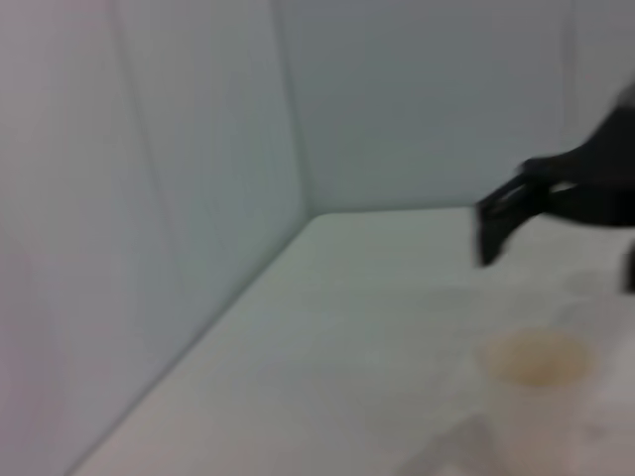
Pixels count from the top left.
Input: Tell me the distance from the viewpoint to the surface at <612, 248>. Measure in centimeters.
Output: The surface at <612, 248> sits about 71.0 centimeters away.
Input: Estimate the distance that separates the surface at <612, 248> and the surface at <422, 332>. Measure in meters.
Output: Close to 0.278 meters.
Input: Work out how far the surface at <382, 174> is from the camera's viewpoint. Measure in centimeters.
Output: That's 92.1 centimeters.
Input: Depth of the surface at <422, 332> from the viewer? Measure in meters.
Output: Maybe 0.599 meters.
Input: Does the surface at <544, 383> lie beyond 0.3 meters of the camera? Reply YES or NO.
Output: YES
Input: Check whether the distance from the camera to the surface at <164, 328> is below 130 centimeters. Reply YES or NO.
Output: YES
